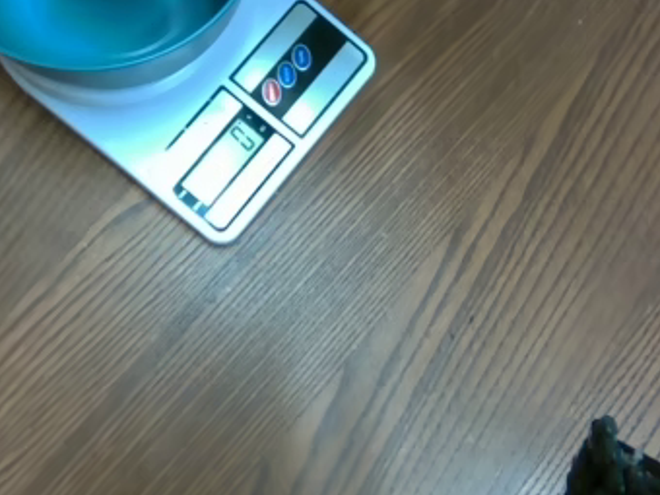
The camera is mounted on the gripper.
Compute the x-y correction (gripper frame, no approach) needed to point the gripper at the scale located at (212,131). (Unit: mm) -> Shift 38 millimetres left and 31 millimetres down.
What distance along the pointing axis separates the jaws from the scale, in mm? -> Still 283 millimetres.
